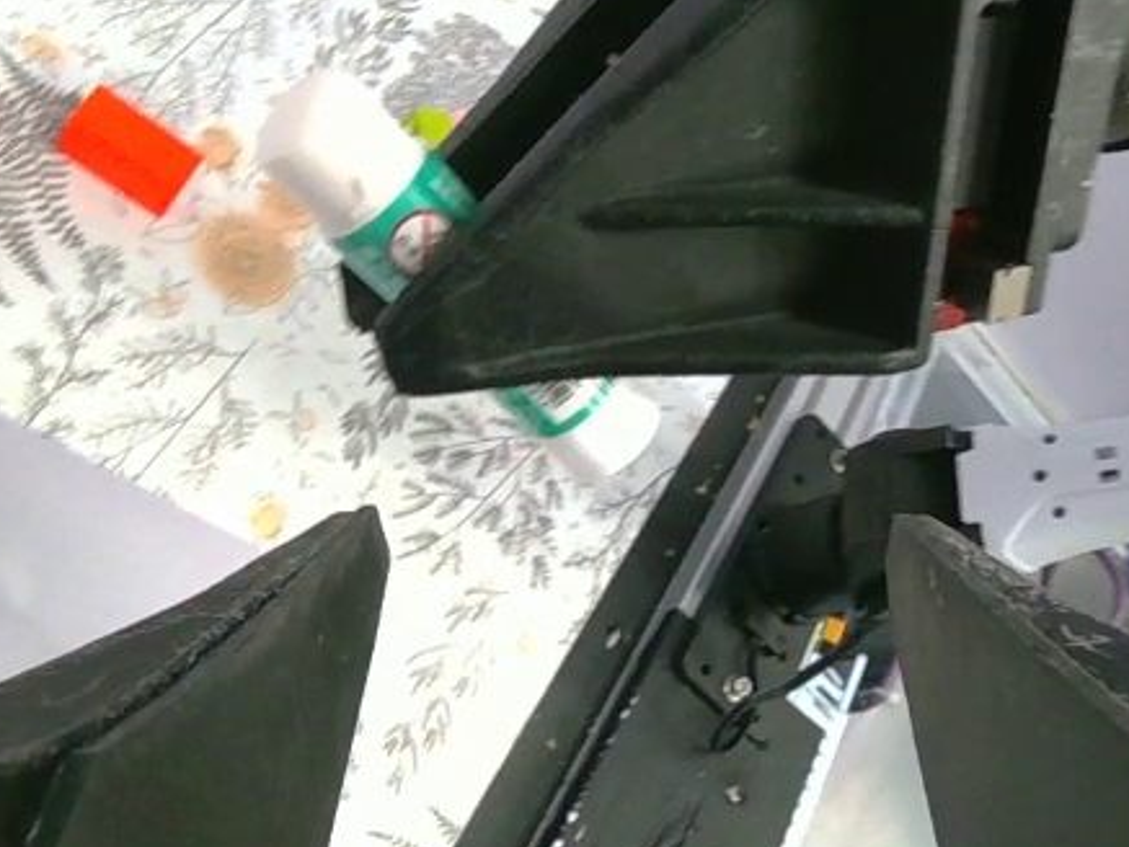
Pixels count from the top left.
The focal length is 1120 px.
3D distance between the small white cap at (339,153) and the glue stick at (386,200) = 8mm
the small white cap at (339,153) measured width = 20mm
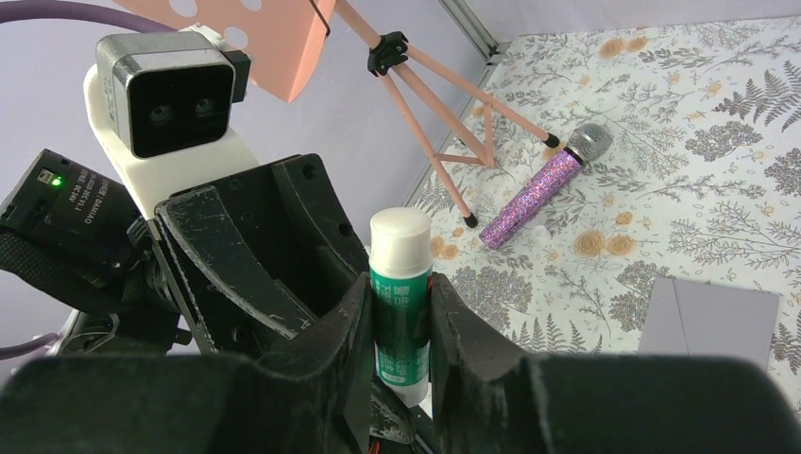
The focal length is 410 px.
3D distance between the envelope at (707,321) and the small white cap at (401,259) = 465mm
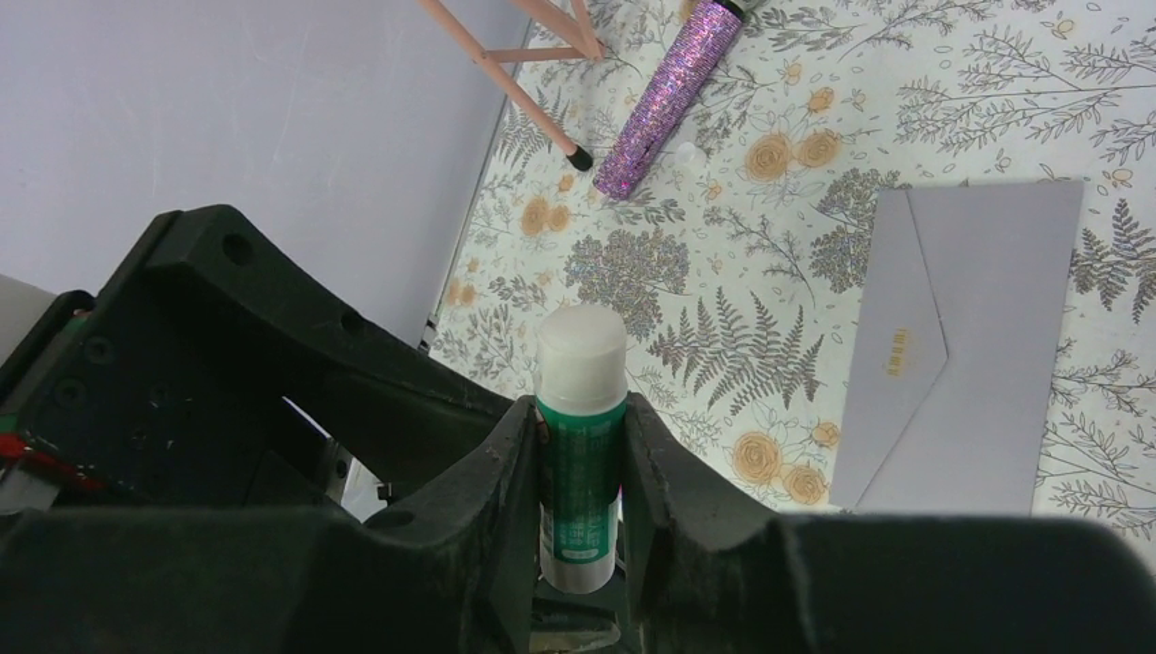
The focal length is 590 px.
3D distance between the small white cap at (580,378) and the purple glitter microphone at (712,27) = 466mm
